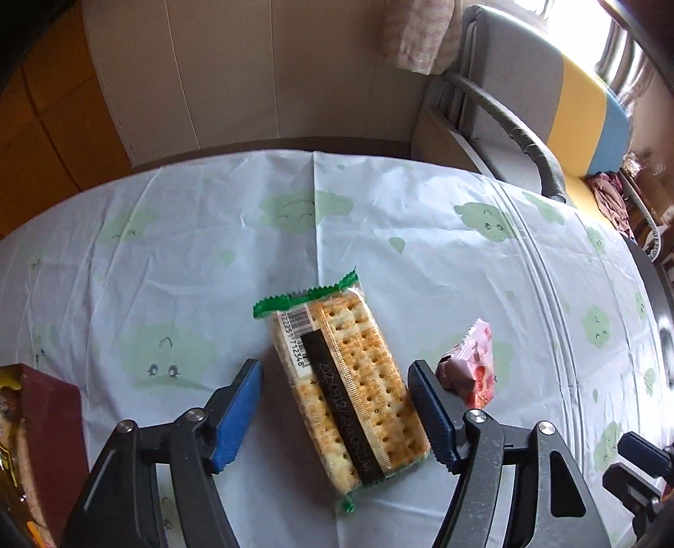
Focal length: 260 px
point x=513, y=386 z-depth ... 127 mm
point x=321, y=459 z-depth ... 91 mm
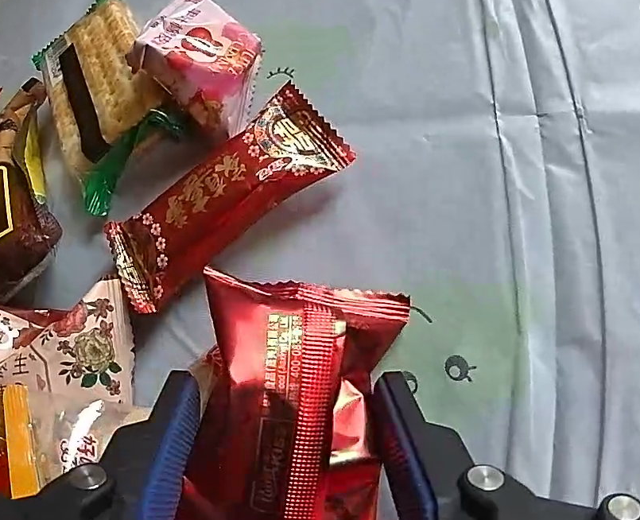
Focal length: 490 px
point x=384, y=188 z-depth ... 142 mm
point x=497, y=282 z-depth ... 126 mm
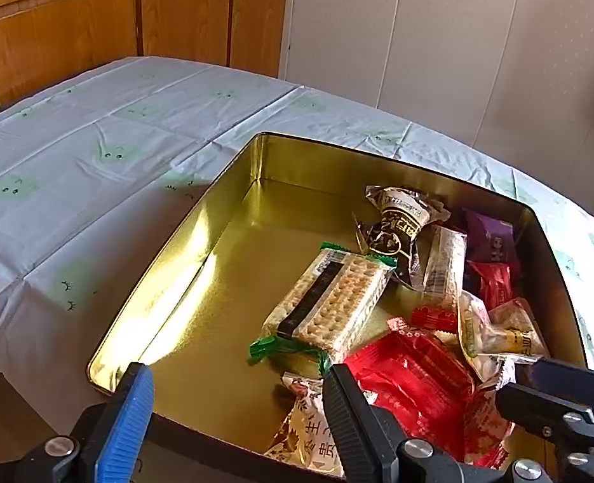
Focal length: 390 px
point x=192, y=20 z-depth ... 893 mm
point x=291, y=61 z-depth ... 1448 mm
